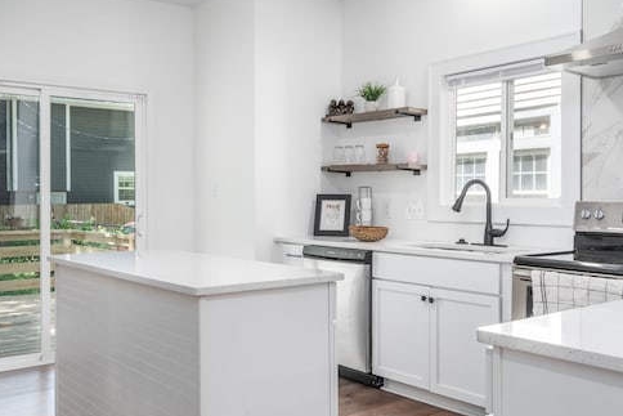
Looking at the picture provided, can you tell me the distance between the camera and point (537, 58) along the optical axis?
12.4ft

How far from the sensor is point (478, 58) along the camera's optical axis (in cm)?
408

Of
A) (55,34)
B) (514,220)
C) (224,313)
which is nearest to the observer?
(224,313)

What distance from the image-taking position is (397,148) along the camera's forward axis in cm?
465

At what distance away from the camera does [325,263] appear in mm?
4245

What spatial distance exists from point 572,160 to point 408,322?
1.27 meters

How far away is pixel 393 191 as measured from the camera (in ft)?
15.4

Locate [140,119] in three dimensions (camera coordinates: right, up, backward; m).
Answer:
(-1.34, 0.70, -5.14)

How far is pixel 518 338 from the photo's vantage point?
129 cm

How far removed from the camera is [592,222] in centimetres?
342

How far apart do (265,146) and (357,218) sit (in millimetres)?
846

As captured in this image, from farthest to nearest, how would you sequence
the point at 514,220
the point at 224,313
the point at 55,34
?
the point at 55,34, the point at 514,220, the point at 224,313

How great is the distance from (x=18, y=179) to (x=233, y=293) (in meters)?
2.90

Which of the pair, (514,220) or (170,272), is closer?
(170,272)

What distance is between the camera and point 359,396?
3.87 m

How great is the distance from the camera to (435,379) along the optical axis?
363 centimetres

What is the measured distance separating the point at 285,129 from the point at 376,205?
0.87m

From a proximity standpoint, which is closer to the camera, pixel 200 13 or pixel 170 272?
pixel 170 272

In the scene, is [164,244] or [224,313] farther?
[164,244]

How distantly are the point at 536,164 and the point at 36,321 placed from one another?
3521mm

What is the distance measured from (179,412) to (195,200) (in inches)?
123

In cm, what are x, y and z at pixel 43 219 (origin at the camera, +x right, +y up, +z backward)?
(-190, -8, -464)

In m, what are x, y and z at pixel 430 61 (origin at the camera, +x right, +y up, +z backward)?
(0.79, 0.98, -4.38)
